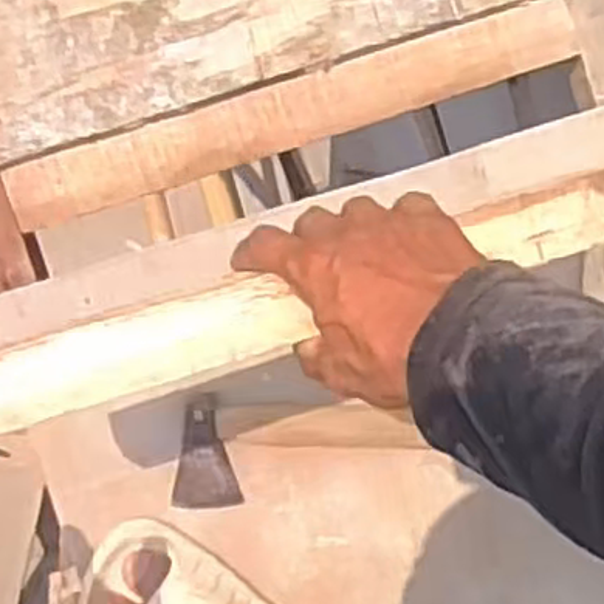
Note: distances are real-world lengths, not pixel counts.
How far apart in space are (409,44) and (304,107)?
106 mm

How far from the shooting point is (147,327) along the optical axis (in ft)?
1.70

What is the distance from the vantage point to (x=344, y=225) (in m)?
0.51

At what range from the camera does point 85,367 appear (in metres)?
0.51

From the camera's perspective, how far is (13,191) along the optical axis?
2.805ft

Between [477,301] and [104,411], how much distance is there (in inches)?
20.63

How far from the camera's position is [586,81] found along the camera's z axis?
90.2 centimetres

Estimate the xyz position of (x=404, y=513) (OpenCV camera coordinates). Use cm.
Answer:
(9.0, 18.1, 92.5)

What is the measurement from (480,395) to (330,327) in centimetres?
10.4

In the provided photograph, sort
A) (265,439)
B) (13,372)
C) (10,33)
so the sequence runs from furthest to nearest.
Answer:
(265,439) > (10,33) > (13,372)

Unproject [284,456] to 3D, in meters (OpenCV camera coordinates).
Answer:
(-0.015, 0.131, 0.916)

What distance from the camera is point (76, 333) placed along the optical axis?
1.694 feet

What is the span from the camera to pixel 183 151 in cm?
87.1

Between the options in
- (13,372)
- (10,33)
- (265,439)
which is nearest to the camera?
(13,372)

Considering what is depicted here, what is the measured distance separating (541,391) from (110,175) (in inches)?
22.17

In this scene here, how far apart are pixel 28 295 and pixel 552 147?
459mm

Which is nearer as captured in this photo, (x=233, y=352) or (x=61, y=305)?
(x=233, y=352)

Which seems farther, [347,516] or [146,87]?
[347,516]

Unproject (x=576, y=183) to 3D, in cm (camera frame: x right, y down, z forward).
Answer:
(15.0, -6.5, 56.0)

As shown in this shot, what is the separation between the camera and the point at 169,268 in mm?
884

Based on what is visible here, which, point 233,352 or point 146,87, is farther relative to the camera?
point 146,87

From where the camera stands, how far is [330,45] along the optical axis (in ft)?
2.83

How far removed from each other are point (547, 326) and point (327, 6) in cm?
53.3
